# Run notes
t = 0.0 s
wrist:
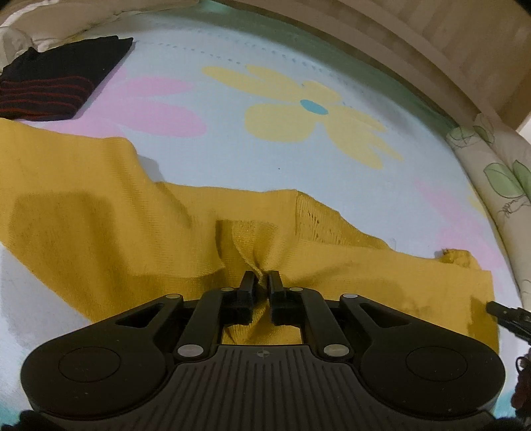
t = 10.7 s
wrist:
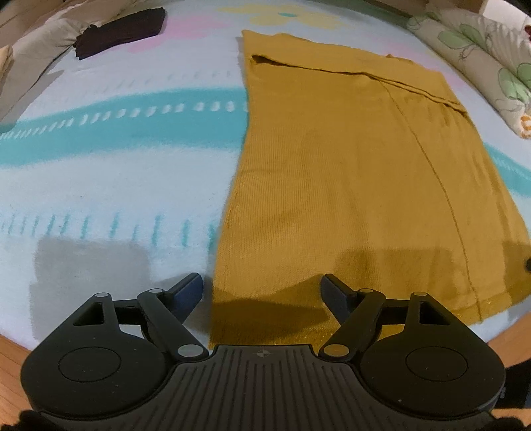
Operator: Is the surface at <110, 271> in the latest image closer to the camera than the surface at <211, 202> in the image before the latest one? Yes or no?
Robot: Yes
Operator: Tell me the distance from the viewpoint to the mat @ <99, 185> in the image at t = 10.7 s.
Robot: 16.4 centimeters
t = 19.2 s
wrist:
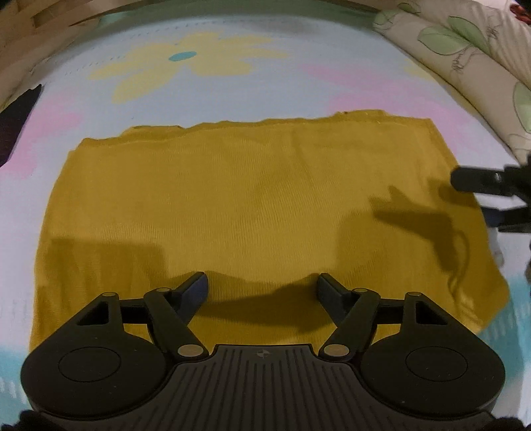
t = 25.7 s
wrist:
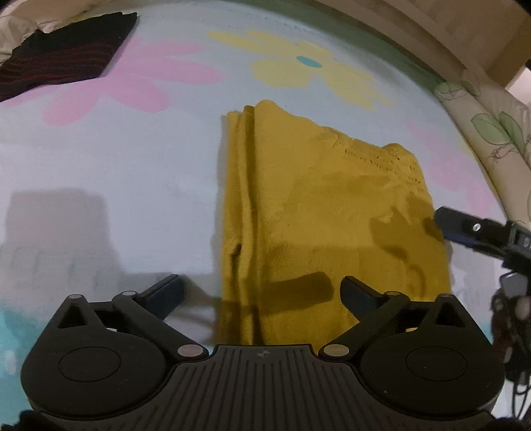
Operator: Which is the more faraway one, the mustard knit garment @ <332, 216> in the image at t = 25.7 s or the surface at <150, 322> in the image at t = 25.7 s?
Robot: The mustard knit garment @ <332, 216> in the image at t = 25.7 s
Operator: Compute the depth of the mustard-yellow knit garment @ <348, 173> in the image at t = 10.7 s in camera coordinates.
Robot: 20.3 centimeters
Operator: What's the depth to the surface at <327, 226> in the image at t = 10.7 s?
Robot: 17.4 centimeters
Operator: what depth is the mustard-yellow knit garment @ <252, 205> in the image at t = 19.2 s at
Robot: 16.6 centimeters
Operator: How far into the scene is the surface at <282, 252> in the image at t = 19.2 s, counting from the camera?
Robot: 15.7 centimeters
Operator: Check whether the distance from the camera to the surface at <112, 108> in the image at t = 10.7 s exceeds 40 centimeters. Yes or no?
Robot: No
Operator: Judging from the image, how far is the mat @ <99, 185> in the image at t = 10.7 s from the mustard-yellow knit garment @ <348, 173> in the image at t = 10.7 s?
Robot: 20.9 centimeters
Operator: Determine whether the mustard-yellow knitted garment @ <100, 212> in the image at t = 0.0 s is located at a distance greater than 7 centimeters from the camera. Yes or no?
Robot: Yes
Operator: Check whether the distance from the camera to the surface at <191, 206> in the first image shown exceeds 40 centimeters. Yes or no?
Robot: No
